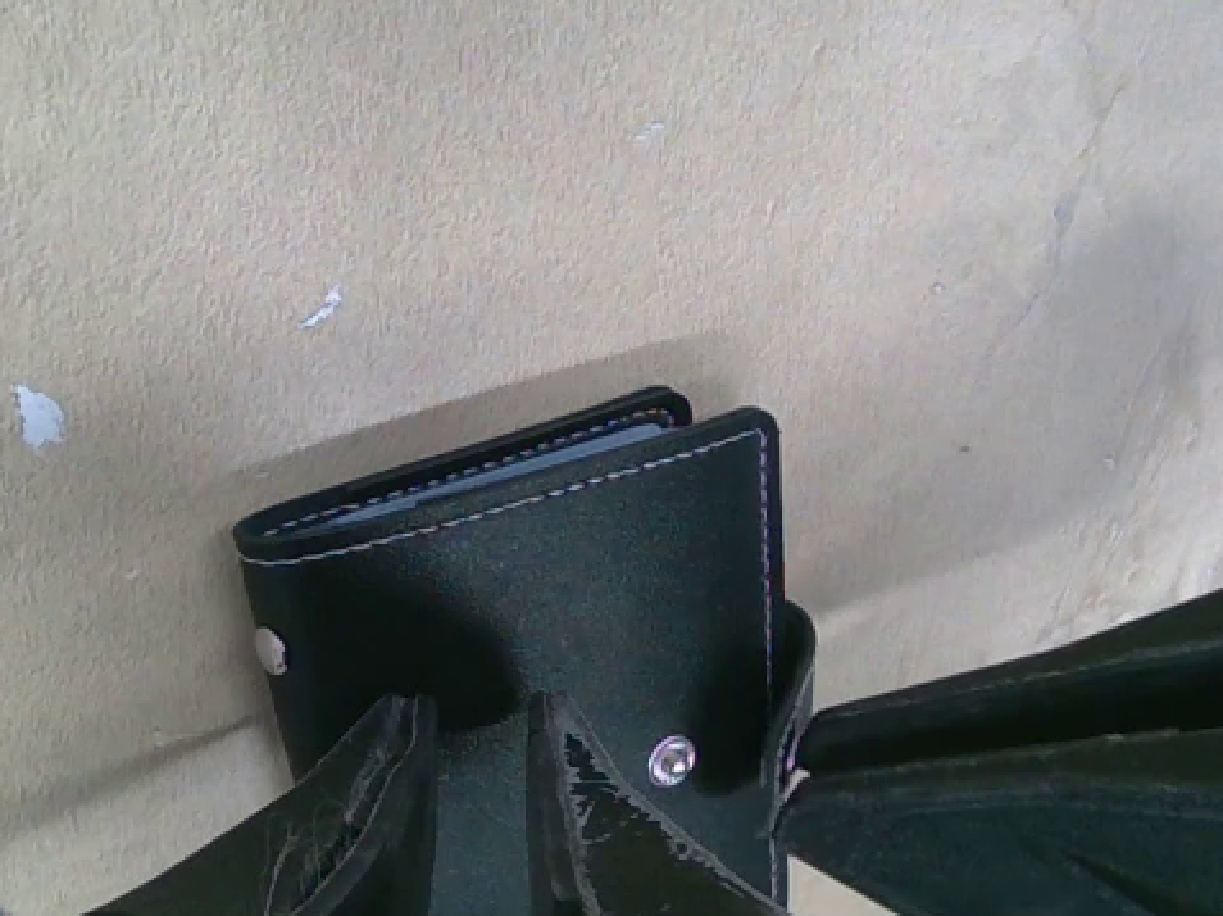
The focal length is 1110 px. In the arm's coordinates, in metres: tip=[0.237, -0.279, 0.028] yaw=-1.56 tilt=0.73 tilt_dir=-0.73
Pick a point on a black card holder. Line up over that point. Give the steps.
Black card holder: pixel (555, 560)
Where the gripper would land: (457, 699)
Offset right in the image ≈ 0.015 m
Offset up in the image ≈ 0.018 m
Image right, in the arm's axes = (cos(yaw), sin(yaw)) = (cos(-1.56), sin(-1.56)) = (0.011, -1.000)
Image up, in the arm's axes = (-sin(yaw), cos(yaw)) = (1.000, 0.011)
Move = offset right × image right + offset up × image up = 0.015 × (0.011, -1.000) + 0.018 × (1.000, 0.011) = (0.018, -0.015) m
Goal = tip + move = (0.237, -0.279) + (0.018, -0.015) = (0.255, -0.294) m
Distance to move = √(0.018² + (-0.015)²) = 0.023 m
Lined up before moving (within 0.02 m)? 0.023 ≥ 0.02, so no
